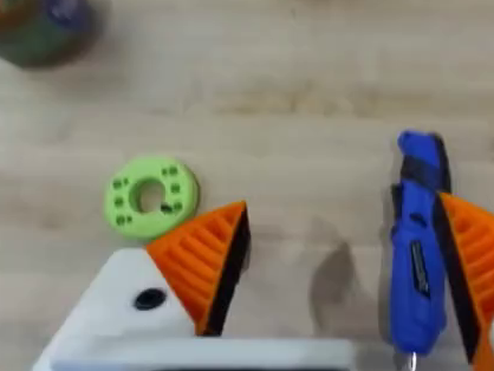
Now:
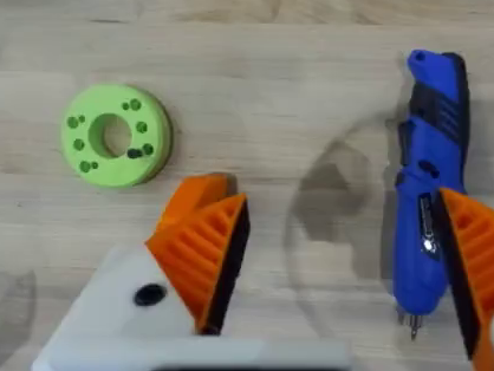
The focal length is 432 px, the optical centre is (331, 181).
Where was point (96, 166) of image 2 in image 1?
[130, 219]
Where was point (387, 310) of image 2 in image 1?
[385, 360]
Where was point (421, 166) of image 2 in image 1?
[412, 217]
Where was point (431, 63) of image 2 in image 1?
[416, 139]
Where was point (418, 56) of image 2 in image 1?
[406, 135]
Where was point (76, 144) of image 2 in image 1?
[116, 201]
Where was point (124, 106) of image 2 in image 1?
[163, 171]
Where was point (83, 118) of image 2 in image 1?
[126, 180]
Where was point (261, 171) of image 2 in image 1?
[274, 231]
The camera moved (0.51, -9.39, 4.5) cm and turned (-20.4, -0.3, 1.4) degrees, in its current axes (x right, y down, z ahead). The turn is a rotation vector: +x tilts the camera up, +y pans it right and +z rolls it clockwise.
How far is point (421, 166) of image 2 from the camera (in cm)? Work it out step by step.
In image 1: (412, 217)
Lens distortion: small
Corrected for the turn = (412, 217) rotated by (20.4, 0.3, -1.4) degrees = (416, 58)
Parallax in y = 58 − 166 = -108 px
Pixels from centre = 58 − 181 = -123 px
Depth = (focal length × move down − pixels from centre × move ahead) / parallax = (432 × (-9.39) − (-123) × 4.5) / (-108) = (-4056.48 − (-553.5)) / (-108) = -3502.98 / (-108) = 32.4 cm
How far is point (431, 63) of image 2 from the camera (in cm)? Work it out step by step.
In image 1: (416, 139)
Lens distortion: small
Corrected for the turn = (416, 139) rotated by (20.4, 0.3, -1.4) degrees = (424, -32)
Parallax in y = -32 − 63 = -95 px
Pixels from centre = -32 − 181 = -213 px
Depth = (focal length × move down − pixels from centre × move ahead) / parallax = (432 × (-9.39) − (-213) × 4.5) / (-95) = (-4056.48 − (-958.5)) / (-95) = -3097.98 / (-95) = 32.6 cm
